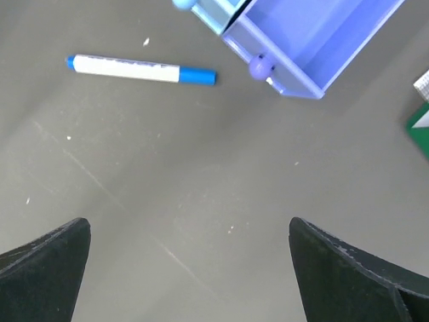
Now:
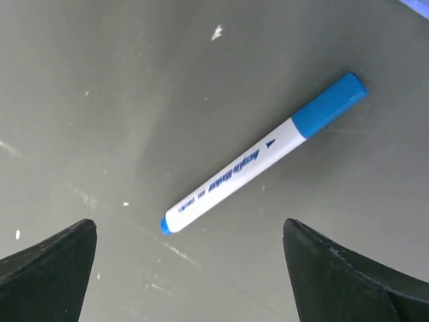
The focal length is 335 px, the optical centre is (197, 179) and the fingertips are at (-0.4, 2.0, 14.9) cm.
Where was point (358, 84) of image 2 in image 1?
[213, 76]
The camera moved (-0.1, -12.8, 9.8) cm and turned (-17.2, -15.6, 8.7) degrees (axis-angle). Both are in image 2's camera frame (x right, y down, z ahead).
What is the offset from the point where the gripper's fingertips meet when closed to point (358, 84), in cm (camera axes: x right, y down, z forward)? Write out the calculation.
Match in image 1: (213, 76)
Lens distortion: small
Without the rotation = (213, 76) rotated by (17.2, 15.6, -8.7) degrees = (290, -68)
Shift in y = -68 - 84 = -152 px
Pixels from centre = -68 - 179 = -247 px
Depth = (focal length * move down - pixels from centre * move ahead) / shift = (335 * (-12.8) - (-247) * 9.8) / (-152) = (-4288 - (-2420.6)) / (-152) = -1867.4 / (-152) = 12.3 cm
Right of the camera = (x - centre x) * depth / focal length = (358 - 197) * 12.3 / 335 = 5.9 cm
Down from the camera = (y - centre y) * depth / focal length = (84 - 179) * 12.3 / 335 = -3.5 cm
Offset = (right, down, depth) - fingertips = (5.9, -3.5, 12.3) - (-0.4, 2.0, 14.9) = (6.3, -5.5, -2.6) cm
Is that point where the fingertips would close? no
